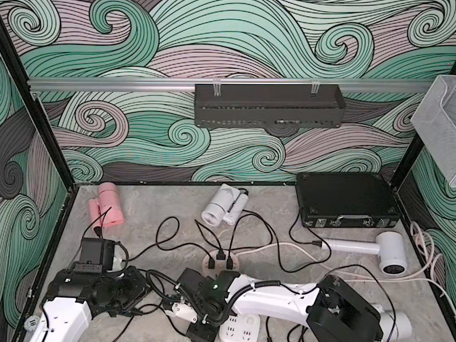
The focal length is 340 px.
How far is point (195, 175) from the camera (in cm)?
125.7
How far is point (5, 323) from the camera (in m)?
0.91
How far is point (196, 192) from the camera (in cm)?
121.2
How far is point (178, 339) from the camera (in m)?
0.88
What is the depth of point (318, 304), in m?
0.54
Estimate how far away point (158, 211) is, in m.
1.17
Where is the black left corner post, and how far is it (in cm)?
(37, 108), 101.5 cm
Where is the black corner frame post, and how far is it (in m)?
(406, 169), 1.192 m
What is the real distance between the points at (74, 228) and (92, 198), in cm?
11.9
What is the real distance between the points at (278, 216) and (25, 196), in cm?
78.4
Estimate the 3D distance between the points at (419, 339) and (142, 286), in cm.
71.4
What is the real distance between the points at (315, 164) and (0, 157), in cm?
97.4
